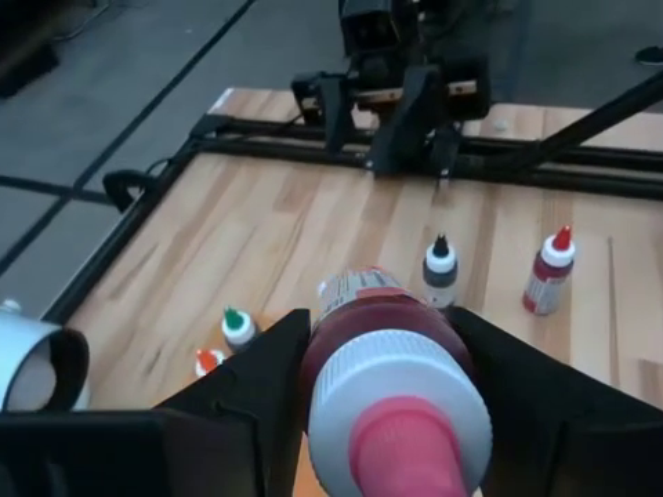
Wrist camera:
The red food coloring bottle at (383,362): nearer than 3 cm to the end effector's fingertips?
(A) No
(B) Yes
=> (A)
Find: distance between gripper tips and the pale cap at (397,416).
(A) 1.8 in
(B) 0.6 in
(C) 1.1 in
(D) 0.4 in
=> (A)
